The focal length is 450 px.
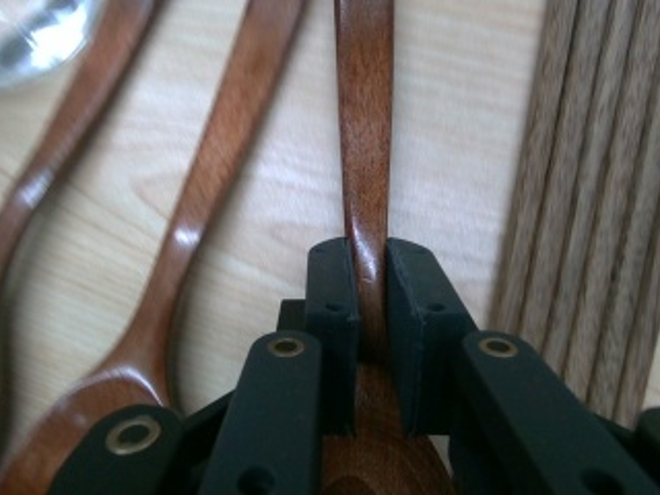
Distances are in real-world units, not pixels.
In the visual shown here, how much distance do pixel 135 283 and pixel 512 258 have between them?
9.8cm

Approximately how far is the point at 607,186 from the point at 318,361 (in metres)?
0.09

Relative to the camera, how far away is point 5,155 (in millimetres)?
126

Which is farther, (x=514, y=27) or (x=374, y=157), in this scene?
(x=514, y=27)

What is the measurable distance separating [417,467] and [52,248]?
10.8 centimetres

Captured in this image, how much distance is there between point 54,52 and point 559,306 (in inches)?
6.02

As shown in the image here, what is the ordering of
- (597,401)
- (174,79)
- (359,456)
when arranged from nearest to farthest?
(359,456) < (597,401) < (174,79)

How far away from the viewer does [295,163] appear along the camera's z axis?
0.12 metres

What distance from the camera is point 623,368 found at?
0.343 feet

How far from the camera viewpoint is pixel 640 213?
0.354 feet

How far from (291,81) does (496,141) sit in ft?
0.19

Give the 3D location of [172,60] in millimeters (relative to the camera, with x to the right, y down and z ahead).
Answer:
(-45, -54, 128)

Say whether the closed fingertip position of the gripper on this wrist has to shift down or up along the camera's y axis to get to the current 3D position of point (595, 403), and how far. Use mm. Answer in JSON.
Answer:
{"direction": "down", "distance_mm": 30}

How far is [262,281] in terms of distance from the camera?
117mm

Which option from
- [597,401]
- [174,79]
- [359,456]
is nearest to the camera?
[359,456]

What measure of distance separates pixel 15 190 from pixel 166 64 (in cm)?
5.3

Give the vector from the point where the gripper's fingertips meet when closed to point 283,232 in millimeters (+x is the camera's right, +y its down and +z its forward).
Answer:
(-21, -11, 6)

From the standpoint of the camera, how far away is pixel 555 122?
0.381 ft

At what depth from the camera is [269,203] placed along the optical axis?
12.0 cm

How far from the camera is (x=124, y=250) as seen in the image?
120mm

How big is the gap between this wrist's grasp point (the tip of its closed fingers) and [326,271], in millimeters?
29

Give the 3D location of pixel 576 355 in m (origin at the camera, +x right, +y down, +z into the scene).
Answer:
(0.058, 0.026, 0.105)

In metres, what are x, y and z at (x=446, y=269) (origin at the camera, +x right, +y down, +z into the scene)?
(0.030, 0.006, 0.115)

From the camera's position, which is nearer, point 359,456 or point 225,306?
point 359,456

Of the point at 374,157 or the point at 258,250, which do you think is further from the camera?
the point at 258,250

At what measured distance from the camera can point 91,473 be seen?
1.91 inches

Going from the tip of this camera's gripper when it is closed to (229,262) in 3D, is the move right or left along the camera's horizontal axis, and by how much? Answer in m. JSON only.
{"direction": "left", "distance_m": 0.035}
